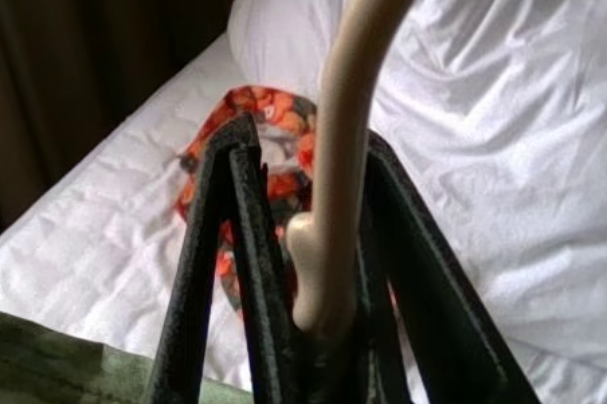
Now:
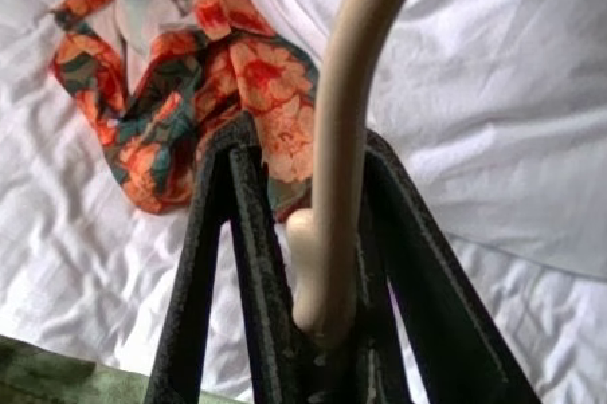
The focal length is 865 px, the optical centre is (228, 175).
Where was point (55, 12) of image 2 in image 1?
[181, 157]
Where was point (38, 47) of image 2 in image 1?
[166, 189]
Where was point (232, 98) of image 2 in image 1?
hidden
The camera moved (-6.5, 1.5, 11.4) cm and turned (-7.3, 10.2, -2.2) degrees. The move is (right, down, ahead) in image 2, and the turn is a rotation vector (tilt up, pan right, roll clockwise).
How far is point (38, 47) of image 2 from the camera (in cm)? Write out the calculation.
In image 1: (166, 189)
Lens distortion: small
Corrected for the turn = (166, 189) rotated by (7.3, -10.2, 2.2) degrees = (8, 71)
Parallax in x = 8 - 38 = -30 px
Pixels from centre = 8 - 228 = -220 px
Depth = (focal length * move right - pixels from centre * move ahead) / parallax = (865 * (-6.5) - (-220) * 11.4) / (-30) = (-5622.5 - (-2508)) / (-30) = -3114.5 / (-30) = 103.8 cm
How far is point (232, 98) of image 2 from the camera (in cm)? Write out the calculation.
In image 1: hidden, so can't triangulate
Depth ~ 88.5 cm
